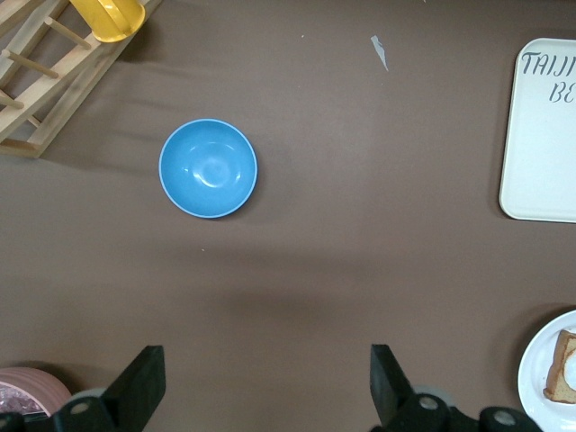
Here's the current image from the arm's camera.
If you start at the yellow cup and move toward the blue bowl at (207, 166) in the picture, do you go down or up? down
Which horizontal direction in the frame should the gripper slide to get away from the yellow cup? right
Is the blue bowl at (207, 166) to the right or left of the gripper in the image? left
